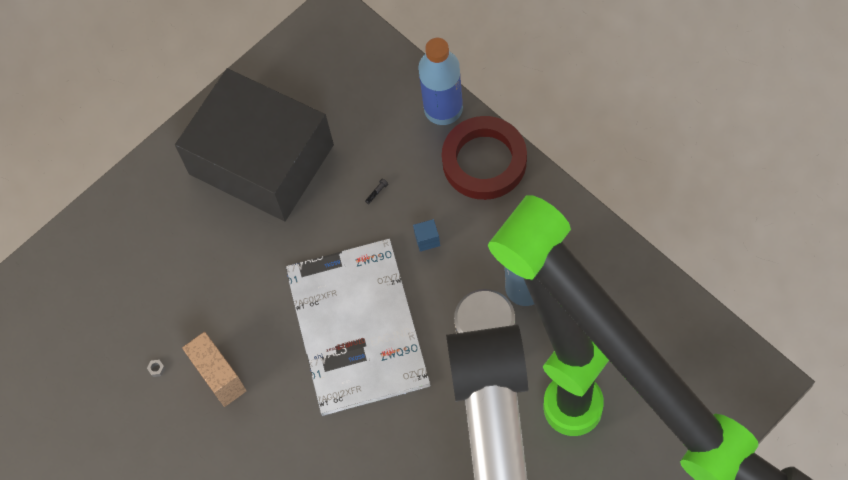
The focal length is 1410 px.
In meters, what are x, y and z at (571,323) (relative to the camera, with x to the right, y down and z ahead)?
(0.156, 0.088, 1.485)

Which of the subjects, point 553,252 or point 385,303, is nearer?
point 553,252

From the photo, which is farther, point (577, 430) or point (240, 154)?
point (240, 154)

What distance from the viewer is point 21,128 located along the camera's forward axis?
300.8 centimetres

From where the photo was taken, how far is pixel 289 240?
6.181 feet

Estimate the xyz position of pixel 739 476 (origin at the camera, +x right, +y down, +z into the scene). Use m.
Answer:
(0.323, 0.242, 1.438)

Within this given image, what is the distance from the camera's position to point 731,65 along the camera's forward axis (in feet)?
9.71

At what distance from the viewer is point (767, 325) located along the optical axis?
2.73 metres

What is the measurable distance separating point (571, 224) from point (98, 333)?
2.102 feet

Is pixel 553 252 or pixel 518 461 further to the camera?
pixel 553 252

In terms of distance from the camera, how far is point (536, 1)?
10.012 ft

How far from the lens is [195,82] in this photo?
3.03m

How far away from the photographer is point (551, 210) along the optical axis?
4.452 ft

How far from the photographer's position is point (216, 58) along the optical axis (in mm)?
3046

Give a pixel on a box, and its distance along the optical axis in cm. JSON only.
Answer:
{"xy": [214, 369], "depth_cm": 175.0}

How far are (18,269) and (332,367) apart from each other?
45.7cm

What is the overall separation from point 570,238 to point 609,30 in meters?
1.25

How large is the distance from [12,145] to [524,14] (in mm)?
1132
